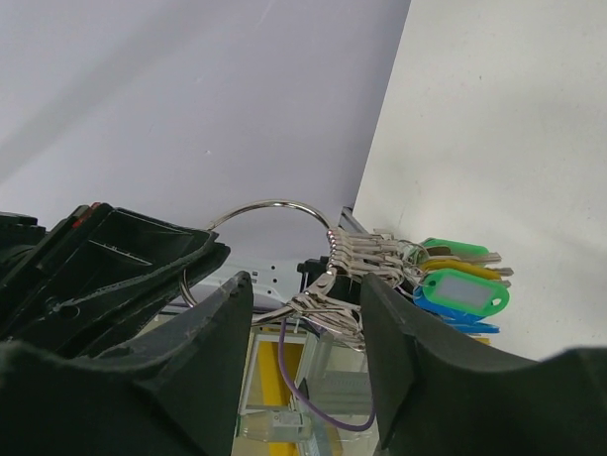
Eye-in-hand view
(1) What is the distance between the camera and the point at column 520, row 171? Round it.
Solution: 38 cm
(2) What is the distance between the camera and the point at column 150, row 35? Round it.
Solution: 68 cm
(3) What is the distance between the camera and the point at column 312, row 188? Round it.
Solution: 84 cm
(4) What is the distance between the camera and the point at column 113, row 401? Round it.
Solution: 5 cm
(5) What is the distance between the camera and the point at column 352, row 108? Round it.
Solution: 79 cm
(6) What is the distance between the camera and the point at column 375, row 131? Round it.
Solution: 82 cm
